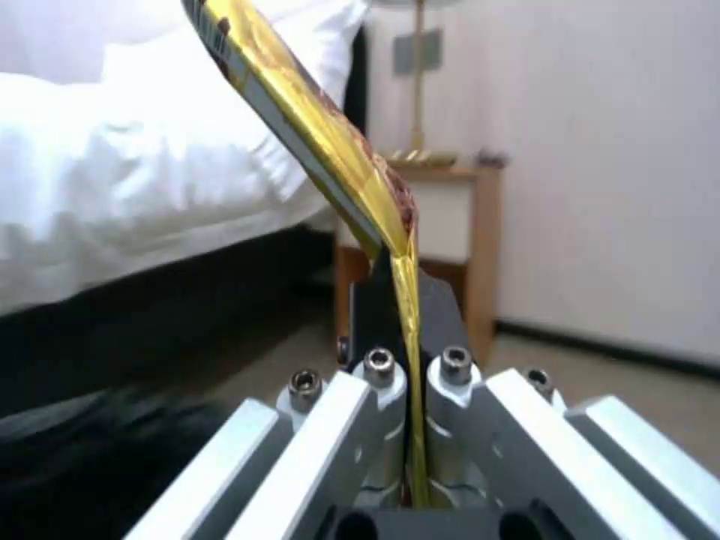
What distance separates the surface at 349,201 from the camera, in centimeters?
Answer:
In this image, the depth of the surface at 349,201 is roughly 12.0 centimeters.
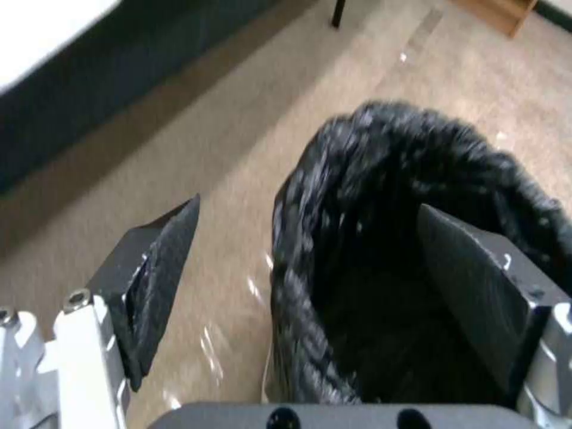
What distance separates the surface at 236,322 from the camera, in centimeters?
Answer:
In this image, the depth of the surface at 236,322 is roughly 43.3 centimeters.
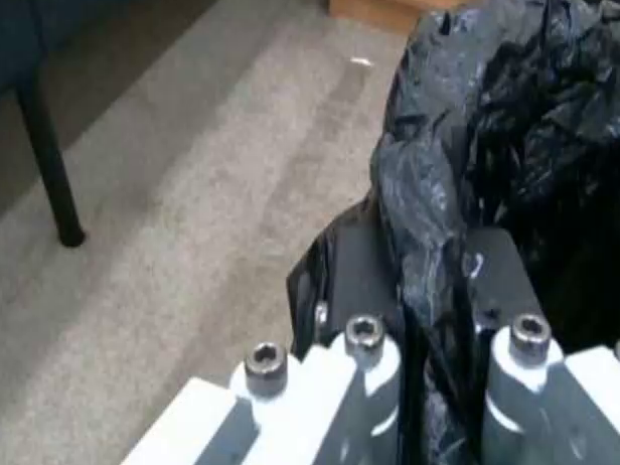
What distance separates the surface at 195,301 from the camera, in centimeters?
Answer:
In this image, the depth of the surface at 195,301 is roughly 59.3 centimeters.
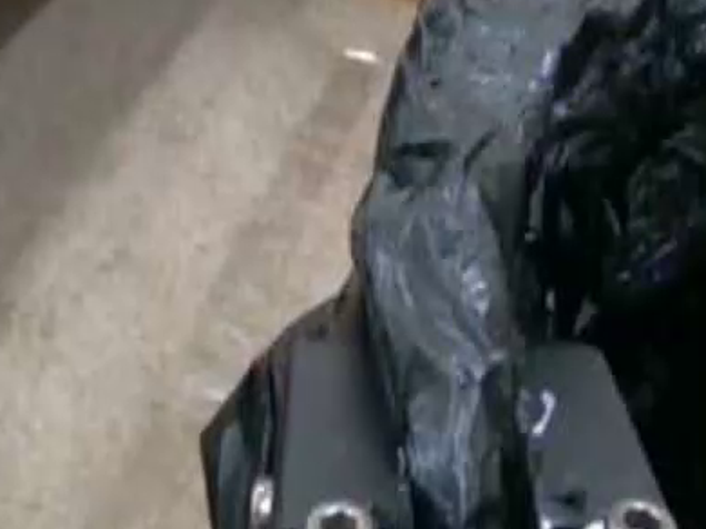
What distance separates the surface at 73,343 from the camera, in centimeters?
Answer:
In this image, the depth of the surface at 73,343 is roughly 65.5 centimeters.
